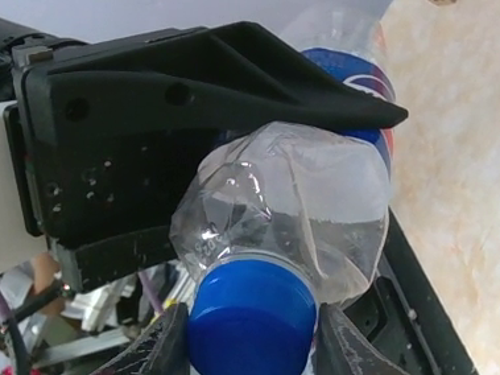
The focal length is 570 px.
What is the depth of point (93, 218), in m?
0.21
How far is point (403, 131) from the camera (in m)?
0.56
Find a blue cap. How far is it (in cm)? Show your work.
Pixel: (253, 317)
Opposite edges: (192, 311), (310, 343)
Apparent span = √((310 − 192)² + (343 − 311)²) = 122 px
Actual span ≈ 2.7 cm
Distance from the camera = focal length × actual span ÷ apparent span = 570 × 2.7 ÷ 122 = 12.6 cm
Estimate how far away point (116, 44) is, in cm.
19.9
